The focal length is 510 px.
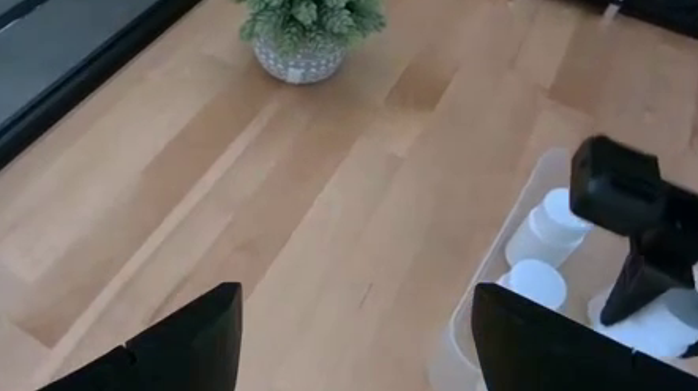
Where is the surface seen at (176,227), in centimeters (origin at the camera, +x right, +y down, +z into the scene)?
(-14.3, 2.7, 40.7)

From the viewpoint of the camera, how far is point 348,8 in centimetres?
47.1

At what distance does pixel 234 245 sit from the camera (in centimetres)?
40.6

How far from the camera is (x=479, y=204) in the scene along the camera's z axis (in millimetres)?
473

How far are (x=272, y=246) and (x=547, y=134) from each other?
30.9cm

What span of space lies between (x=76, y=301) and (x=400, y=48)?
1.399ft

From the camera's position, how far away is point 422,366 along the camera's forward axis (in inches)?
14.71

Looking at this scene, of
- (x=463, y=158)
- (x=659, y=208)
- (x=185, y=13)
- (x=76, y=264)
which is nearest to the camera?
(x=659, y=208)

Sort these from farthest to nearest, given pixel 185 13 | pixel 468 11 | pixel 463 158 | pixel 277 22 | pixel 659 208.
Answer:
pixel 468 11, pixel 185 13, pixel 463 158, pixel 277 22, pixel 659 208

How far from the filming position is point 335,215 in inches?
17.34

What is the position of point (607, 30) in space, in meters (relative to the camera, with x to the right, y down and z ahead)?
(0.316, -0.203, 0.672)

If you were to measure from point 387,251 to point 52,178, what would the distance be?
29.3 centimetres

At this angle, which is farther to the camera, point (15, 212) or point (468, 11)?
point (468, 11)

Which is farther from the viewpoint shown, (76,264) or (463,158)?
(463,158)

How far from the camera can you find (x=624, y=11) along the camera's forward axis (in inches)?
27.26

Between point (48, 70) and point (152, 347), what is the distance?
2058mm

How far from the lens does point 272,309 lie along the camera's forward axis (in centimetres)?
37.9

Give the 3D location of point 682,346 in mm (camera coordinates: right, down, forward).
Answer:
(191, 87, 310)

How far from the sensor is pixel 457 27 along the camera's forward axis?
63.1cm

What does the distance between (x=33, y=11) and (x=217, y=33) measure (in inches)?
73.52

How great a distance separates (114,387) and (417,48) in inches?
22.77

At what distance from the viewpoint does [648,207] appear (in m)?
0.263
